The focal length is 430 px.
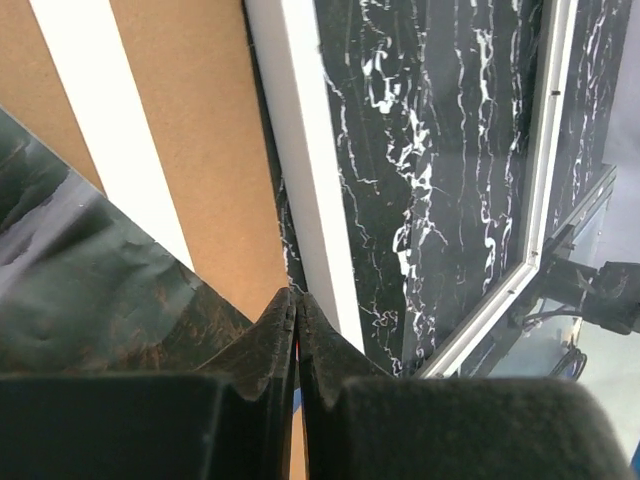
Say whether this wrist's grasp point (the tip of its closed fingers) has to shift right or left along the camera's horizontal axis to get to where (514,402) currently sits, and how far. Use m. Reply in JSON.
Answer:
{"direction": "right", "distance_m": 0.023}

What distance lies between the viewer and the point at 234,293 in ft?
0.766

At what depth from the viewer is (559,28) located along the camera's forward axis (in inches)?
15.77

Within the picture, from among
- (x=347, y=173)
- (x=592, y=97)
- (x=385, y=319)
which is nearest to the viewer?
(x=347, y=173)

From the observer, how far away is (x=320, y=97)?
208 millimetres

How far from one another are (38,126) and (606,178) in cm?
87.8

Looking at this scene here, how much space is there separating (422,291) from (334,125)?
0.663 feet

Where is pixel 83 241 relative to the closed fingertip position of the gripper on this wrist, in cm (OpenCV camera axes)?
(-8.6, -1.9, 1.9)

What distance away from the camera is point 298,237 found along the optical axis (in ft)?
0.847

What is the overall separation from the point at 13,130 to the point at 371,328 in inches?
10.98

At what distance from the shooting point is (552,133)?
1.484ft

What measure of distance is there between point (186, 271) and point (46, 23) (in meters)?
0.113

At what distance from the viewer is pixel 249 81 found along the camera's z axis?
205mm

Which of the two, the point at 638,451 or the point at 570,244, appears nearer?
the point at 570,244

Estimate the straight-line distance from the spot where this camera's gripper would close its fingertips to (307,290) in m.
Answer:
0.133

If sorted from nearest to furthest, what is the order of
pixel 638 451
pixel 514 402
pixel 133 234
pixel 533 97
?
pixel 514 402
pixel 133 234
pixel 533 97
pixel 638 451

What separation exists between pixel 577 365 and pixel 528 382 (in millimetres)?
1156

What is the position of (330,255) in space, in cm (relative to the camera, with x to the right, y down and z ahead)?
(0.6, 0.9, 25.0)

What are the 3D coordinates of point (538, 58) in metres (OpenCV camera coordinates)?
(0.214, -0.178, 0.430)

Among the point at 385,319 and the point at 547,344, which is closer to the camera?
the point at 385,319

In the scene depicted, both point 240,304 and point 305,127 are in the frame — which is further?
point 240,304

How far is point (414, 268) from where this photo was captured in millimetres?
376

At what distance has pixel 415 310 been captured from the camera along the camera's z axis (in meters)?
0.399

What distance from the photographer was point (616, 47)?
0.601 metres

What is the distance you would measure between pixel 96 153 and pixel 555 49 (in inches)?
16.54

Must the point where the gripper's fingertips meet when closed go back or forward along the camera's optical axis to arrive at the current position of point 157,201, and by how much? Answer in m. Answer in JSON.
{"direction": "forward", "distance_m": 0.038}

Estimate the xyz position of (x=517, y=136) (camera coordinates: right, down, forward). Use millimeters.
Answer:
(202, -106, 451)
